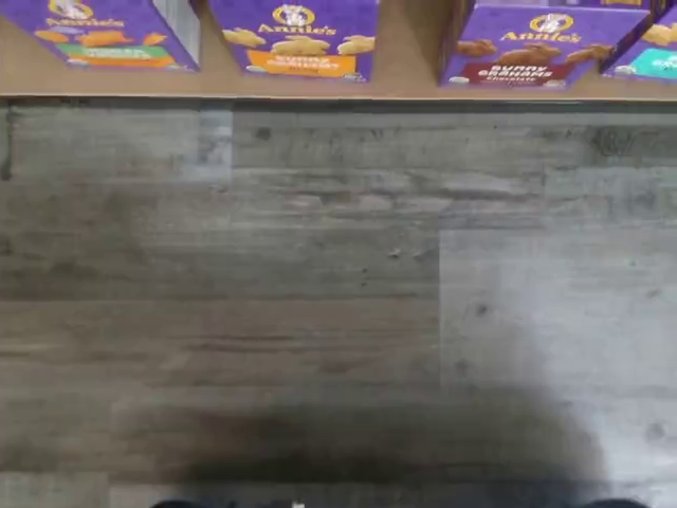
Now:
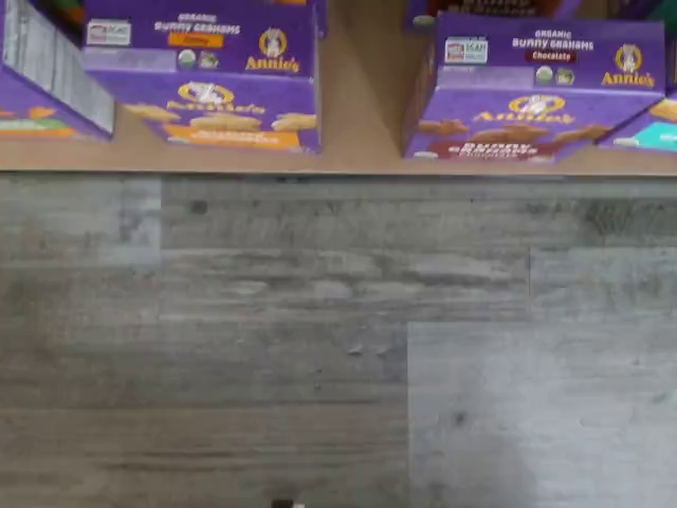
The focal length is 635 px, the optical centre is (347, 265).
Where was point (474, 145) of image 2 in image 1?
[500, 68]
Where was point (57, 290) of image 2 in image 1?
[147, 202]
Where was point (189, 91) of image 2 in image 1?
[281, 13]
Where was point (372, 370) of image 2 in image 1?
[409, 270]
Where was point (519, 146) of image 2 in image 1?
[537, 69]
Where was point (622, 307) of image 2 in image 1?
[621, 217]
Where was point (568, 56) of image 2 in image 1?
out of view
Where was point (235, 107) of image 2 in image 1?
[312, 29]
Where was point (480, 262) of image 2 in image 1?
[501, 180]
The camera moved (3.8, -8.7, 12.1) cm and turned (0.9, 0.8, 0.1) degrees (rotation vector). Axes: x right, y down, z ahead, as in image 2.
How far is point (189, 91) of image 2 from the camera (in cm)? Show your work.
In image 1: (281, 13)
Lens distortion: small
Corrected for the turn = (281, 13) rotated by (-0.9, -0.8, -0.1) degrees = (272, 24)
Parallax in x = 272 − 189 = 83 px
Pixels from centre = 272 − 347 = -75 px
Depth = (focal length × move right − pixels from centre × move ahead) / parallax = (635 × 3.8 − (-75) × 12.1) / 83 = (2413 − (-907.5)) / 83 = 3320.5 / 83 = 40.0 cm
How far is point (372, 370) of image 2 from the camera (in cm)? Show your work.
In image 1: (409, 270)
Lens distortion: small
Corrected for the turn = (409, 270) rotated by (-0.9, -0.8, -0.1) degrees = (400, 280)
Parallax in y = 280 − 370 = -90 px
Pixels from centre = 280 − 265 = 15 px
Depth = (focal length × move down − pixels from centre × move ahead) / parallax = (635 × (-8.7) − 15 × 12.1) / (-90) = (-5524.5 − 181.5) / (-90) = -5706 / (-90) = 63.4 cm
